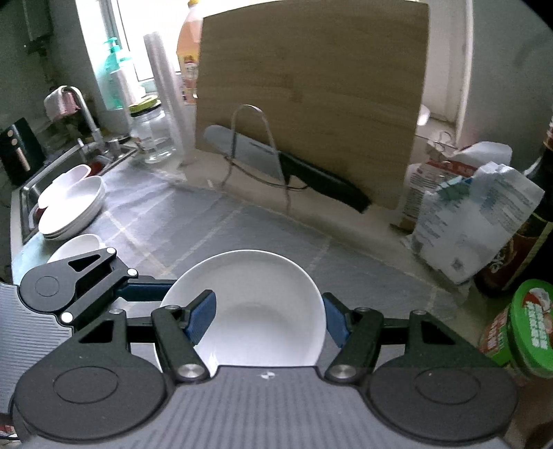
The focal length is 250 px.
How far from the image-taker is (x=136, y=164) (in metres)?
0.57

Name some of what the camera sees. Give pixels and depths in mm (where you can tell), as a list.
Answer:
- black-handled cleaver (287, 169): 326 mm
- wire rack (272, 143)
- faucet (85, 114): 616 mm
- wooden cutting board (311, 100): 282 mm
- green-lidded jar (528, 321)

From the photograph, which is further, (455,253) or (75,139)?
(75,139)

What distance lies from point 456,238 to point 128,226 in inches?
18.67

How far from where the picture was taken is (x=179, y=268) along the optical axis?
31.9 centimetres

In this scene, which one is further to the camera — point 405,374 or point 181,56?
point 181,56

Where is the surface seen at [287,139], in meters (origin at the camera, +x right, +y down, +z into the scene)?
(0.027, -0.127, 0.321)

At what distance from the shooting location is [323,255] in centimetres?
30.5

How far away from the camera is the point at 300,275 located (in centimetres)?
15.0

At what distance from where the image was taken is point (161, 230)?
380 mm

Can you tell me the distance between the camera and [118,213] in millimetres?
428

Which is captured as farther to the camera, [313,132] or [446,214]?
[313,132]

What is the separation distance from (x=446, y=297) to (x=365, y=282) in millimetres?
102

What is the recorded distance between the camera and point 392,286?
261mm

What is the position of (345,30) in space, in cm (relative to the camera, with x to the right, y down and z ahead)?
(9.0, -23.7, 21.6)

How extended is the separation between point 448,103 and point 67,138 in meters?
1.59

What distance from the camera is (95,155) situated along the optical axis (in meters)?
0.72

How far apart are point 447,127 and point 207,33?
421 mm
